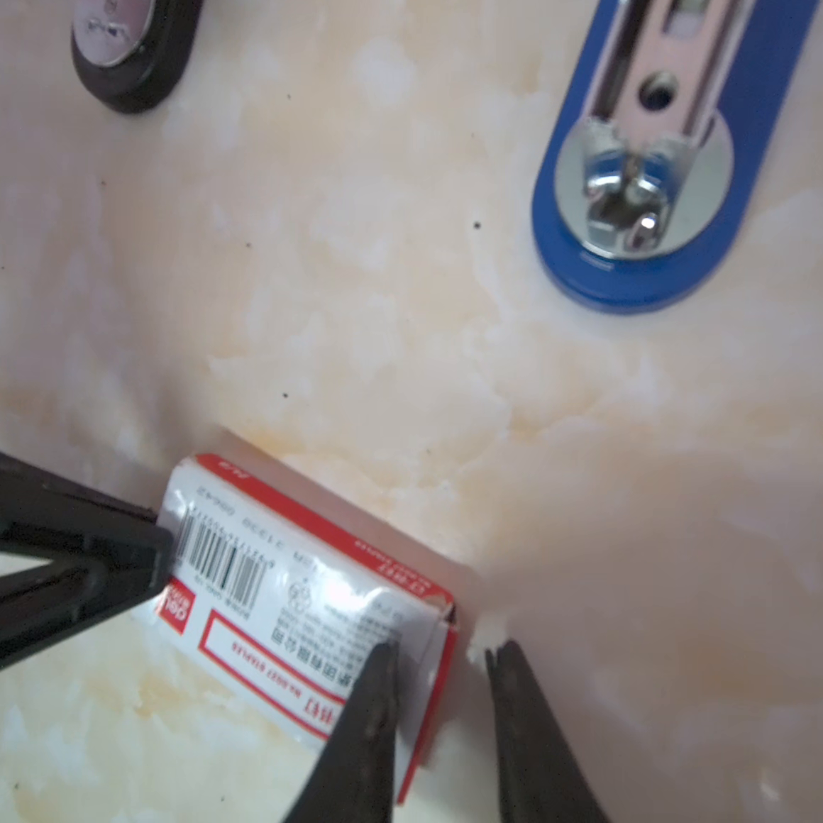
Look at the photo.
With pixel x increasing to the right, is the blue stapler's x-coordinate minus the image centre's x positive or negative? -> Positive.
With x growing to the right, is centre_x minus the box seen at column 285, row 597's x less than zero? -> No.
